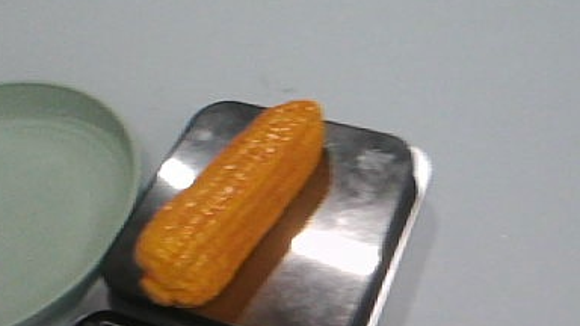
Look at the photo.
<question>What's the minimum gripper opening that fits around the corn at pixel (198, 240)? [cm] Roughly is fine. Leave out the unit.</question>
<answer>4</answer>
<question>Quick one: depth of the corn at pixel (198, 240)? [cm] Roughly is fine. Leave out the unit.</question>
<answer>33</answer>
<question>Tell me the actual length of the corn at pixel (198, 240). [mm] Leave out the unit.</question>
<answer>127</answer>
